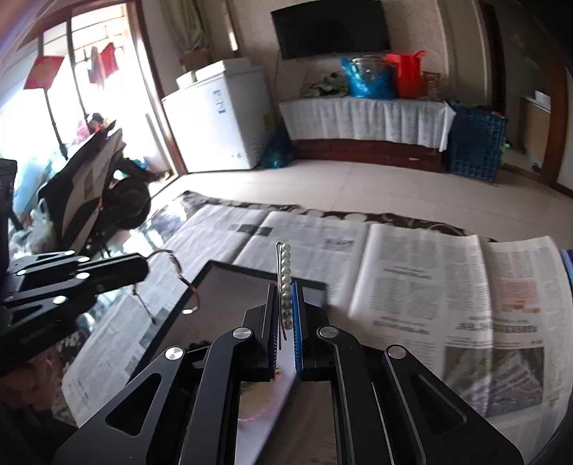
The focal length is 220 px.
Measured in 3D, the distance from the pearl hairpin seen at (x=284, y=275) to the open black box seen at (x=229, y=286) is 18.6 centimeters.
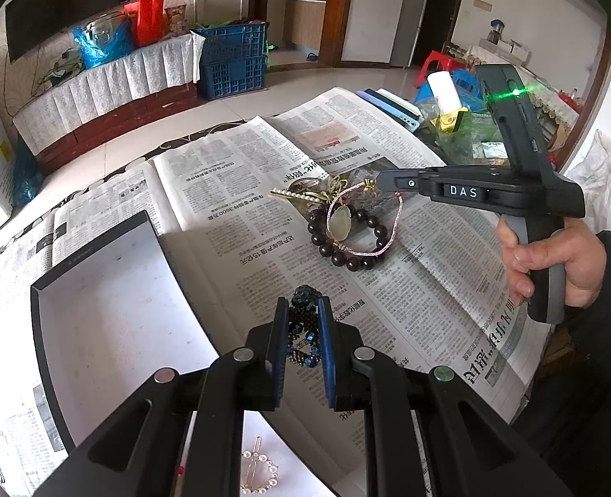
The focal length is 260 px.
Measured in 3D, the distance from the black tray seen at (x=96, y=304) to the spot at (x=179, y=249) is 10.9 centimeters.
